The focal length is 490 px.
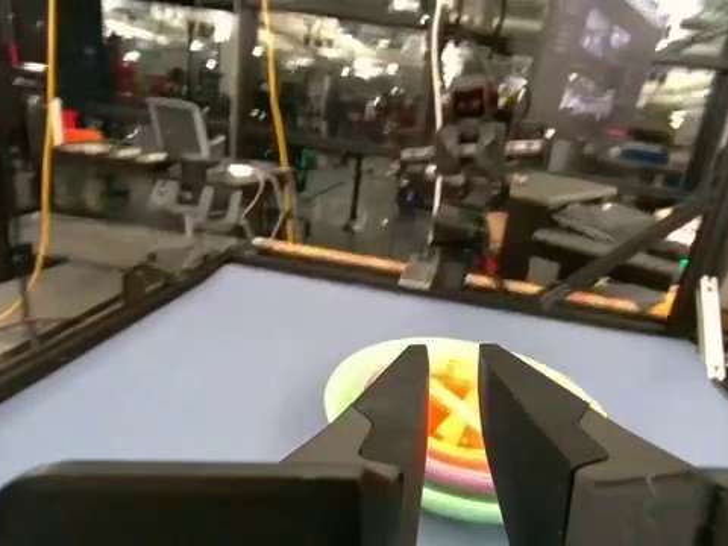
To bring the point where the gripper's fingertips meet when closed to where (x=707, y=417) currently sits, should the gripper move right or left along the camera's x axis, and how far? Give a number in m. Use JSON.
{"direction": "right", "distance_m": 0.364}

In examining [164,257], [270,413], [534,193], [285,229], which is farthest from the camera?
[164,257]

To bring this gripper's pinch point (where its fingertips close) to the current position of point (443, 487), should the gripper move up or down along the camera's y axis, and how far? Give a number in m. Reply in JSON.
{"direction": "down", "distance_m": 0.134}

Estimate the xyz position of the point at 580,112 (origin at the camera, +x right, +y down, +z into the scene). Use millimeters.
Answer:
(518, -383, 1136)

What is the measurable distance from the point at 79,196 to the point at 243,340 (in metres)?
3.64

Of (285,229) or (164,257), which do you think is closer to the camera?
(285,229)

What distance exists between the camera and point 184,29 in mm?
3398

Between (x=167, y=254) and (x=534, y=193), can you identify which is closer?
(x=534, y=193)

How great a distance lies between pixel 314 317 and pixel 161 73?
3.41m

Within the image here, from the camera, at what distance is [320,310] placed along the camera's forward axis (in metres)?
0.68

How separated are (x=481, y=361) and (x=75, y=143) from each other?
258.5 cm

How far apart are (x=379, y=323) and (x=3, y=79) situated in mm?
2081

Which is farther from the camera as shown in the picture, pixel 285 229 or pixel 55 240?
pixel 55 240

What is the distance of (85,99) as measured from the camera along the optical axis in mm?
3510

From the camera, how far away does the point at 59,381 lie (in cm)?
46.4

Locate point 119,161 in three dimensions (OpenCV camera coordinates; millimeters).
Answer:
(-991, -453, 2079)

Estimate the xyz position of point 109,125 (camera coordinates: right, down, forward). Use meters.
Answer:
(-1.657, -0.969, 3.357)

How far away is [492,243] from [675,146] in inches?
114.42

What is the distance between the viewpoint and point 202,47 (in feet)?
11.19

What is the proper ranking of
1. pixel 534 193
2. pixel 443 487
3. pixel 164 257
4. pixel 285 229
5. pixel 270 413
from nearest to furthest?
pixel 443 487
pixel 270 413
pixel 534 193
pixel 285 229
pixel 164 257

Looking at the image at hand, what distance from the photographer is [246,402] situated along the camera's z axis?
1.514ft

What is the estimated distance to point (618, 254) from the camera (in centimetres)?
70.2

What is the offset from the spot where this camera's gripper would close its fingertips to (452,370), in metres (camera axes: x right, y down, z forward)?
(0.071, 0.079, 0.384)

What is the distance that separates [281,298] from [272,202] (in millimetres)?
1853

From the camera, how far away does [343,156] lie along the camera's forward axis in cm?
349.7

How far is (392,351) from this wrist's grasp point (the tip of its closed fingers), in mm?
403

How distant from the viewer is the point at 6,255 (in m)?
2.72
